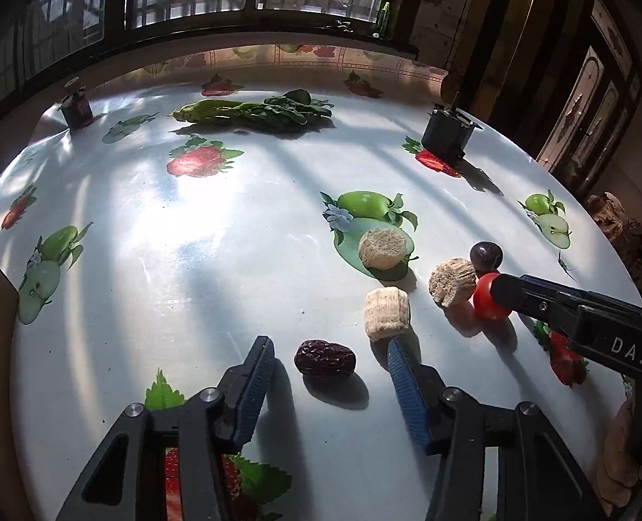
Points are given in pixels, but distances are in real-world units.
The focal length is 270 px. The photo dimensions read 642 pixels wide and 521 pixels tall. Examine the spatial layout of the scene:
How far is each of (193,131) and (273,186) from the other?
0.154 metres

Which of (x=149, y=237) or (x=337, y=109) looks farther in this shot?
(x=337, y=109)

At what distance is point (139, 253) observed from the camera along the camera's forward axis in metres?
0.146

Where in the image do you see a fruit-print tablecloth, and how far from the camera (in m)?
[157,248], 0.151 m

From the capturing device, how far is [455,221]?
0.212 metres

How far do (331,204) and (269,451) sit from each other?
0.165 m

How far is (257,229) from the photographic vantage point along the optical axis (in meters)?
0.172

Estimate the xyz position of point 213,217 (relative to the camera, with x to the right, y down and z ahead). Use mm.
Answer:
(-74, -30, 174)

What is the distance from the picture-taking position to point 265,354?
10.5cm

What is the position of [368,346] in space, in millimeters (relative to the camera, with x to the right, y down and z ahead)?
(24, 44, 132)

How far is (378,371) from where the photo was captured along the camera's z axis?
124mm

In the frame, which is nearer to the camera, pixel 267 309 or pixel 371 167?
pixel 267 309

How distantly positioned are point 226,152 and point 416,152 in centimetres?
21.2

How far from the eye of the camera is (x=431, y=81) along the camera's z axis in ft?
1.497

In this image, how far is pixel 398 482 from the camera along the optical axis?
87mm

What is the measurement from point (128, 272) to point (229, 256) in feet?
0.224

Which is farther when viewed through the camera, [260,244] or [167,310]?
[260,244]

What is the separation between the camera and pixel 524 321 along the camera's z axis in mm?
154
